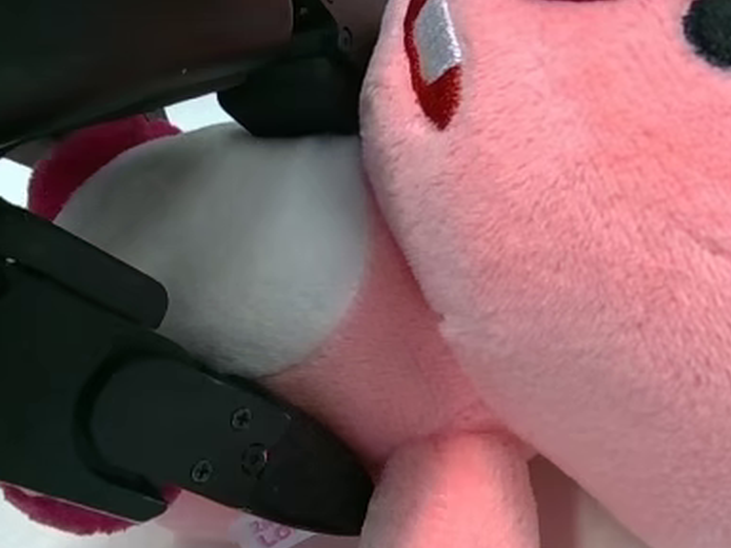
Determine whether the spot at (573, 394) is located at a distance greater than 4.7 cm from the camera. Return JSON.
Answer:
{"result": true}
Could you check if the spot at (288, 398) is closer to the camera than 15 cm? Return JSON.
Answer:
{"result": true}
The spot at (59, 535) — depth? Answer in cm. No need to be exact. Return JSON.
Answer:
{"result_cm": 16}
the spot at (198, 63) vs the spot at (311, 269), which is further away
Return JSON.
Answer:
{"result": "spot at (311, 269)"}
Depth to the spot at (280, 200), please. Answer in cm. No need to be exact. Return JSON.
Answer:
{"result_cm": 10}
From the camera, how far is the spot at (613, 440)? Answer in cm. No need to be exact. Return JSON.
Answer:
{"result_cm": 9}
